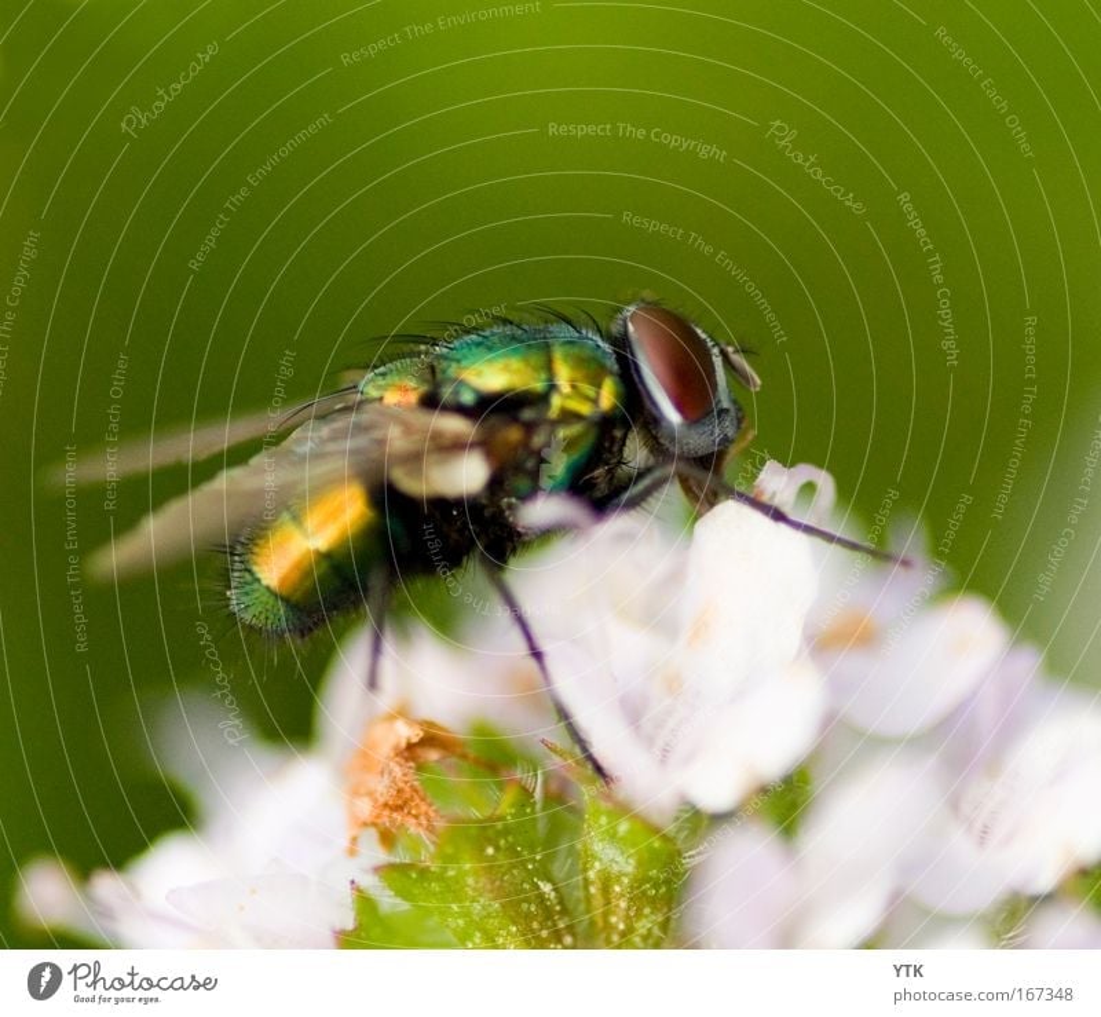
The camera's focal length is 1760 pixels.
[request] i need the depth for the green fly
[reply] 3 centimeters
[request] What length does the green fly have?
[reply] 1 centimeter
